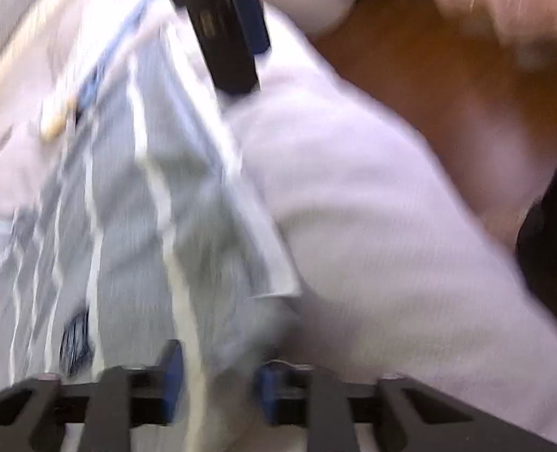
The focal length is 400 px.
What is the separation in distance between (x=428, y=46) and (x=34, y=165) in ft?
3.342

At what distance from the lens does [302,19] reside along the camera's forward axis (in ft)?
3.816

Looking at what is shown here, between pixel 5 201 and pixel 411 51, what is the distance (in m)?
1.073

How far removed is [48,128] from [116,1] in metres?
0.322

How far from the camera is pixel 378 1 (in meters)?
1.196

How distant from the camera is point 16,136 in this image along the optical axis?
2.321 ft

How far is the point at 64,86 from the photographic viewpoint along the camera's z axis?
0.602 metres

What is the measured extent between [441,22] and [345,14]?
33.4cm

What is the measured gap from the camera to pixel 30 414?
0.061m

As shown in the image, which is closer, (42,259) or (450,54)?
(42,259)

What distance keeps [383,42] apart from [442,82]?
27.2 cm

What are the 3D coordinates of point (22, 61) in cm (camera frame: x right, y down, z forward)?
(-82.8, -57.8, 106.6)

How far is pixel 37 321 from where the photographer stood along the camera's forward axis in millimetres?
339

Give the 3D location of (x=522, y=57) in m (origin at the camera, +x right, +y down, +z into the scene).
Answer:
(0.603, -0.417, 0.784)

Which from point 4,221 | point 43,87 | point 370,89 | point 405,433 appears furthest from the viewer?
point 370,89

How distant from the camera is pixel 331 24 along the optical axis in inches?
47.50

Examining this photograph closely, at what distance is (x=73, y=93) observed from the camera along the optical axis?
54.5cm

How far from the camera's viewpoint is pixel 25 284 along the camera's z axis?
413 mm

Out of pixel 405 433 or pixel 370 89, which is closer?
pixel 405 433

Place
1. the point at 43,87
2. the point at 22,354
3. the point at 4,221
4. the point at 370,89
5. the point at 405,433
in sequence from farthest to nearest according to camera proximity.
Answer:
the point at 370,89 → the point at 43,87 → the point at 4,221 → the point at 22,354 → the point at 405,433

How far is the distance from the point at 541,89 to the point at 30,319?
104.9 cm

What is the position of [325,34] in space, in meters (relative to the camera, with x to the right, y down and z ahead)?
(0.171, -0.644, 1.240)
